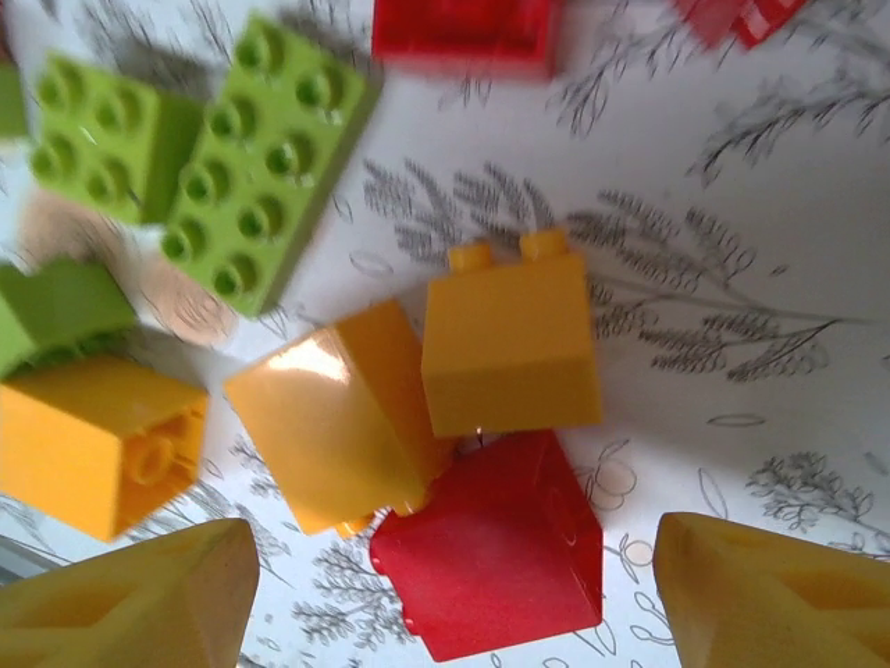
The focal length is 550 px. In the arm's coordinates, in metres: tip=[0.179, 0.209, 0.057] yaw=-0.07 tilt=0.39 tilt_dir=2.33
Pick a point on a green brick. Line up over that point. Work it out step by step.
Green brick: pixel (66, 312)
Going straight down, the gripper lands at: (473, 507)
Offset right in the picture ≈ -0.109 m
Offset up in the picture ≈ 0.034 m
Picture right, in the arm's axes = (cos(yaw), sin(yaw)) = (cos(-0.07), sin(-0.07)) = (0.998, -0.070)
Picture up, in the arm's axes = (-sin(yaw), cos(yaw)) = (0.070, 0.998)
Move = offset right × picture right + offset up × picture up = -0.109 × (0.998, -0.070) + 0.034 × (0.070, 0.998) = (-0.106, 0.042) m
New position = tip + move = (0.179, 0.209) + (-0.106, 0.042) = (0.073, 0.251) m
Length of the move = √((-0.106)² + 0.042²) = 0.114 m
Lined up before moving (within 0.02 m)? 0.114 ≥ 0.02, so no
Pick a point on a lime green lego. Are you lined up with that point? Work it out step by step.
Lime green lego: pixel (285, 121)
Going straight down, the gripper lands at: (473, 507)
Offset right in the picture ≈ -0.047 m
Offset up in the picture ≈ 0.078 m
Picture right, in the arm's axes = (cos(yaw), sin(yaw)) = (cos(-0.07), sin(-0.07)) = (0.998, -0.070)
Picture up, in the arm's axes = (-sin(yaw), cos(yaw)) = (0.070, 0.998)
Move = offset right × picture right + offset up × picture up = -0.047 × (0.998, -0.070) + 0.078 × (0.070, 0.998) = (-0.041, 0.081) m
New position = tip + move = (0.179, 0.209) + (-0.041, 0.081) = (0.138, 0.290) m
Length of the move = √((-0.041)² + 0.081²) = 0.091 m
Lined up (within 0.02 m)? 0.091 ≥ 0.02, so no
